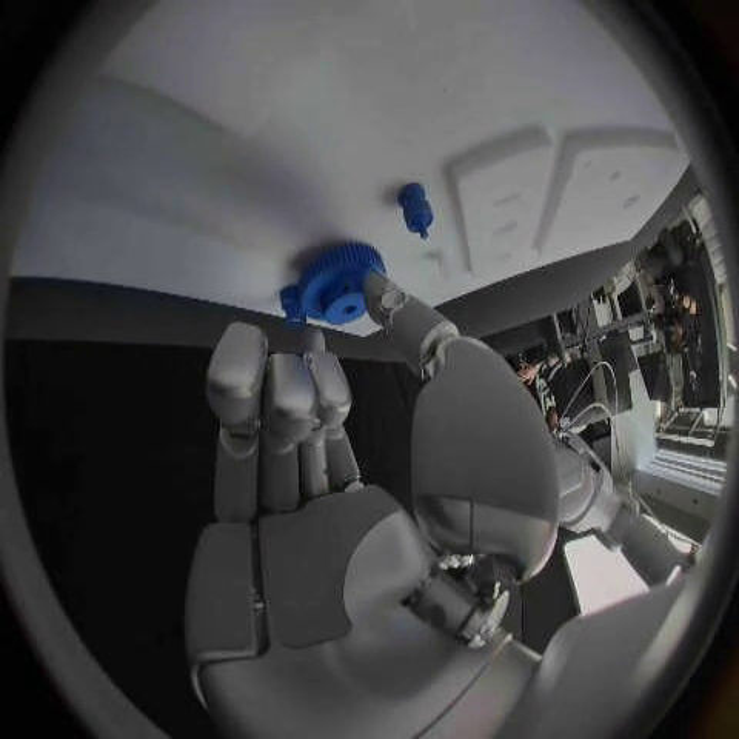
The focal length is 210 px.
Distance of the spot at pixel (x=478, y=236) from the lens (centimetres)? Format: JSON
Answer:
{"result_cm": 12}
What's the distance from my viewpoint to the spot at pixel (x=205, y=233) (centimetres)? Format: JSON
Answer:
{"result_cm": 8}
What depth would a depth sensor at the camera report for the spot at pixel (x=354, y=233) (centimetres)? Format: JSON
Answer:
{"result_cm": 11}
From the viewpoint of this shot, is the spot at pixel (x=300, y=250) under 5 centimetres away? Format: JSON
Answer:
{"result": false}
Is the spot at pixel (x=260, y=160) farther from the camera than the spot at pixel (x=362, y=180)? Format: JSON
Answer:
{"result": false}
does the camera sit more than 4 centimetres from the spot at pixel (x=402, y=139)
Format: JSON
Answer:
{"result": true}
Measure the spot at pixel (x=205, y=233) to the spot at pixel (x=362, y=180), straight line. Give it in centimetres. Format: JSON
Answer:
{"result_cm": 8}
